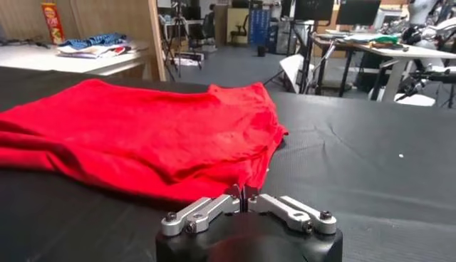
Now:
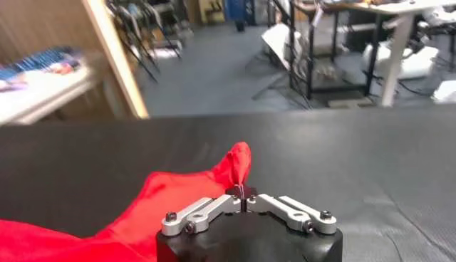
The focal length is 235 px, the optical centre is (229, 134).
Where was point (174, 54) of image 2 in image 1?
[196, 65]
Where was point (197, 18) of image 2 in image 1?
[222, 38]
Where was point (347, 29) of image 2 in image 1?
[358, 70]
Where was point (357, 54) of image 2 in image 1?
[363, 93]
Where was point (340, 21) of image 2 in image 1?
[354, 63]
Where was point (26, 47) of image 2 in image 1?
[85, 31]
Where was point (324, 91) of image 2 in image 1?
hidden
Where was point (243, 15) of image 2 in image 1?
[265, 42]
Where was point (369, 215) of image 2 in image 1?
[316, 132]
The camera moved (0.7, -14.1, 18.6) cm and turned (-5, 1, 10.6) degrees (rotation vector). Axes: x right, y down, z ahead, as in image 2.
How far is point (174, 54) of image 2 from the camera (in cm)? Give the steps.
In image 1: (196, 65)
Lens distortion: small
Corrected for the turn = (196, 65) rotated by (5, -1, -10.6) degrees = (176, 50)
Shift in y = 50 - 54 = -4 px, too small to triangulate
Depth ≈ 427.1 cm
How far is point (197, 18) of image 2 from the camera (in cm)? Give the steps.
In image 1: (222, 38)
Lens distortion: small
Corrected for the turn = (222, 38) rotated by (5, -1, -10.6) degrees = (197, 17)
Shift in y = 17 - 18 = -1 px, too small to triangulate
Depth ≈ 635.7 cm
